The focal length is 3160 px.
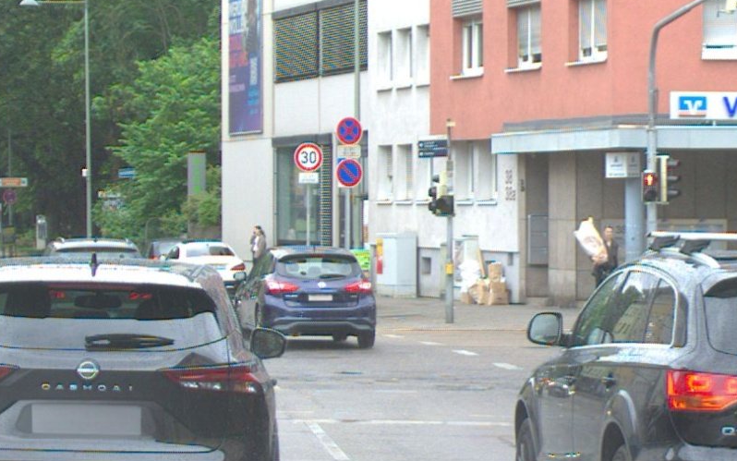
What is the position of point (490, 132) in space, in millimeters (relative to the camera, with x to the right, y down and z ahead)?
(2714, -2151, 70173)

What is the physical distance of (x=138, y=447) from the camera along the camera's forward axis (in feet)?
46.4

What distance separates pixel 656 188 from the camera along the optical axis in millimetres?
64237

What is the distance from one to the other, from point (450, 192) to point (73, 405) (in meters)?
60.8

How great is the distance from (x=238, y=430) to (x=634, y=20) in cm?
4848

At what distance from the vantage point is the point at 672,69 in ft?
200

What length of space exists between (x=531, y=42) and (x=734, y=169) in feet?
18.6

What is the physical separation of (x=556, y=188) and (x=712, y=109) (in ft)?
25.4

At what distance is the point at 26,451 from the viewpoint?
14.1 metres

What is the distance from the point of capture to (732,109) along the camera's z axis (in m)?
59.9

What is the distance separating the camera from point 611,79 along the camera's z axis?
205 ft

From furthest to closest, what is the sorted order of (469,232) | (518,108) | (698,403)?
(469,232) → (518,108) → (698,403)

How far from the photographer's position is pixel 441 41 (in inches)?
2945

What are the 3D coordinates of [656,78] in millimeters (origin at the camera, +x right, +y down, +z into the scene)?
(5521, -2879, 60828)

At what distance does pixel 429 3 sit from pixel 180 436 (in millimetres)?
62128

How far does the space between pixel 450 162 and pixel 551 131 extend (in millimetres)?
9654

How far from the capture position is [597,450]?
17.7 meters

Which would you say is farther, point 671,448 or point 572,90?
point 572,90

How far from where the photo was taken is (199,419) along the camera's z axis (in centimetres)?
1422

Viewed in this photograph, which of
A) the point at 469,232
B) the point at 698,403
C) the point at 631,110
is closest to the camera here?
the point at 698,403

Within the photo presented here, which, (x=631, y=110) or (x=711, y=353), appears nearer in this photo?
(x=711, y=353)

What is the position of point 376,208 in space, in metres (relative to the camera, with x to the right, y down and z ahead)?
(0.17, -0.48, 70.20)
